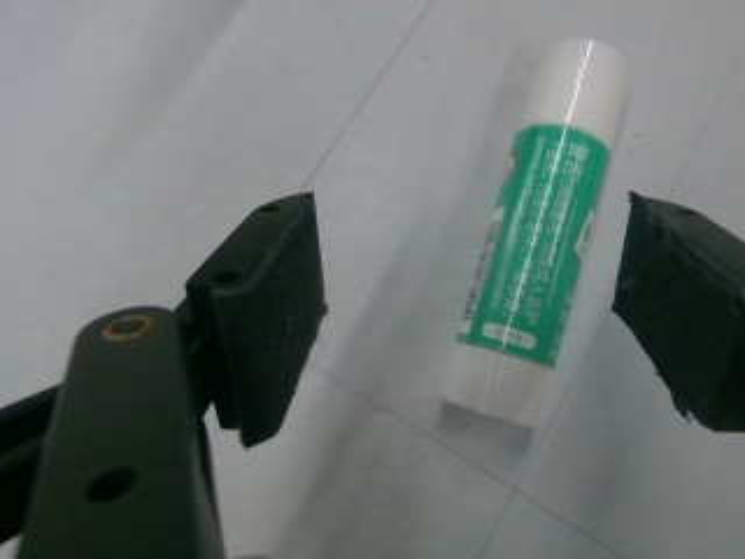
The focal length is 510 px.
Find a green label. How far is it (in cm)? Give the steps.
Position in the image: (522, 294)
Edges: (505, 353), (565, 125)
Apparent size = √((565 − 505)² + (353 − 125)²) = 236 px
True size ≈ 5.7 cm
Depth = focal length × true size ÷ apparent size = 510 × 5.7 ÷ 236 = 12.3 cm
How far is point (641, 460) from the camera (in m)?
0.13
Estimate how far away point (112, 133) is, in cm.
14.8
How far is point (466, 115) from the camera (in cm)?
15.0
